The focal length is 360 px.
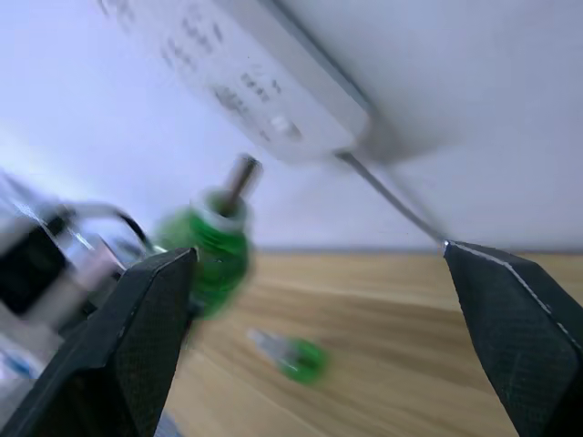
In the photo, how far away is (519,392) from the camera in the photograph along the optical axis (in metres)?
0.071

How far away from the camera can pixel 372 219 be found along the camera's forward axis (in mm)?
358

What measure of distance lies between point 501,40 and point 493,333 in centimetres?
14.6

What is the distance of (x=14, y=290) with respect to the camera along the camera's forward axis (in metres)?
0.171

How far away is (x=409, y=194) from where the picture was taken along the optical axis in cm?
29.3

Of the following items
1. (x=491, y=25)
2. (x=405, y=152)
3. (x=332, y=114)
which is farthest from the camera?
(x=405, y=152)

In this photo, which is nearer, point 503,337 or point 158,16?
point 503,337

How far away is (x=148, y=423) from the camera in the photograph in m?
0.070

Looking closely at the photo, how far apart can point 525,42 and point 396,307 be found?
0.249 meters

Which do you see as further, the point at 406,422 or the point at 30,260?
the point at 406,422

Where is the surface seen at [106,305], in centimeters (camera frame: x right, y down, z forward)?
(-3.7, 1.7, 7.0)

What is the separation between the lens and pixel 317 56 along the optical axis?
0.623 ft

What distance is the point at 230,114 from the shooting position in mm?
231

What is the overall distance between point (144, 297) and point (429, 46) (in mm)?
178

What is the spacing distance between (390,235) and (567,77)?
8.81 inches

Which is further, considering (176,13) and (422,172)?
(422,172)

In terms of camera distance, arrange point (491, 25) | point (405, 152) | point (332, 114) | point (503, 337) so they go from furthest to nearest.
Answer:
point (405, 152) > point (332, 114) > point (491, 25) > point (503, 337)

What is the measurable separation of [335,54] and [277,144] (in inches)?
2.76

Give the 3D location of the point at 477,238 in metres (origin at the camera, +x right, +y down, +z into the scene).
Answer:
(0.163, 0.016, 0.311)

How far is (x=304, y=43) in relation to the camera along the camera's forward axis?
7.34 inches

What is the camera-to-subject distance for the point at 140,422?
0.219ft

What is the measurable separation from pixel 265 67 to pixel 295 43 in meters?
0.019

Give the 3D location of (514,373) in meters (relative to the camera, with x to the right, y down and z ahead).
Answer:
(0.046, 0.032, 0.073)
